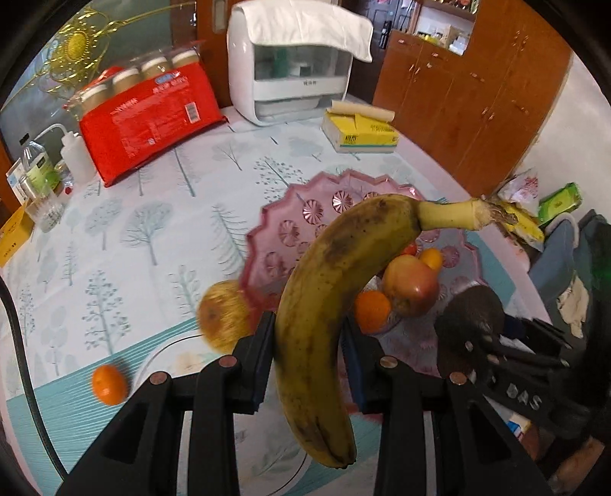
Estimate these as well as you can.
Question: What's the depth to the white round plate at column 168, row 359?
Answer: Estimated at 8.1 inches.

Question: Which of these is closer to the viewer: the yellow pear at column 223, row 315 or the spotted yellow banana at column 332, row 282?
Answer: the spotted yellow banana

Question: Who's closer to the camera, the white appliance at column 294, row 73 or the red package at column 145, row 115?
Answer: The red package is nearer the lens.

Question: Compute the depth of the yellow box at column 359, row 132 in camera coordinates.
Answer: Estimated at 15.2 inches.

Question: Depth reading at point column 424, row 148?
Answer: Depth: 64.2 inches.

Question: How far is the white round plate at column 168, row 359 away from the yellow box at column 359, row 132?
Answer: It's about 18.2 inches.

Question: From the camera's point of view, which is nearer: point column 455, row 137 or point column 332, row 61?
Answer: point column 332, row 61

